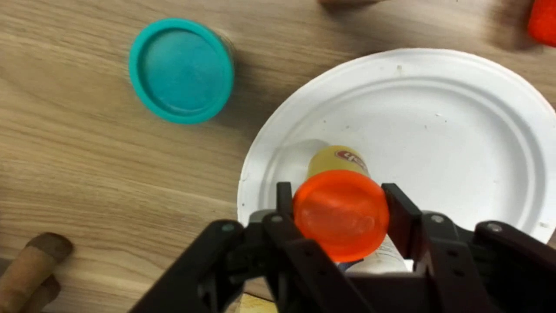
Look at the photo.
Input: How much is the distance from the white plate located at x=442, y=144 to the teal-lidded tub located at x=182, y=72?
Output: That's roughly 0.173 m.
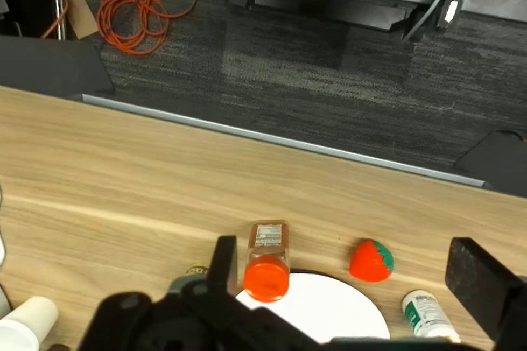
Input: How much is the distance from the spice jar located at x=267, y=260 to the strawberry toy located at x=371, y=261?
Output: That's roughly 0.130 m.
